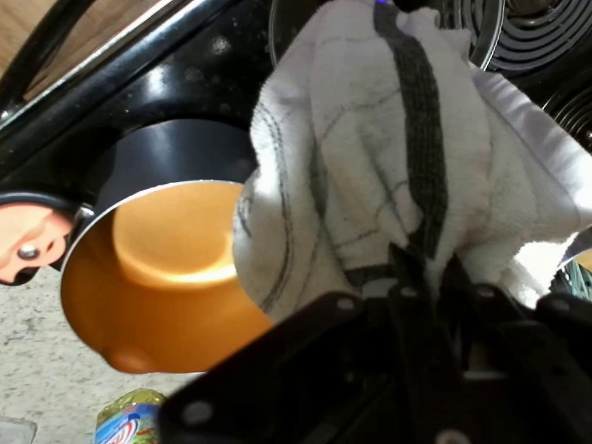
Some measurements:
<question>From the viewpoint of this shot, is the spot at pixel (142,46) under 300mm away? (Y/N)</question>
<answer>N</answer>
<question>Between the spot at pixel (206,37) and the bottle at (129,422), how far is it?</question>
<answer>574mm</answer>
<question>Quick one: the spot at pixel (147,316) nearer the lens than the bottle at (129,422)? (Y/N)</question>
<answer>Y</answer>
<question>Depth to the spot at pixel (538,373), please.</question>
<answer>84mm</answer>
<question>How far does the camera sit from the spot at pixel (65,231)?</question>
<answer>314mm</answer>
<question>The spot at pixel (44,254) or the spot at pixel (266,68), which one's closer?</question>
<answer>the spot at pixel (44,254)</answer>
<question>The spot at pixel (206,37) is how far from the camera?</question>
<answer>414mm</answer>
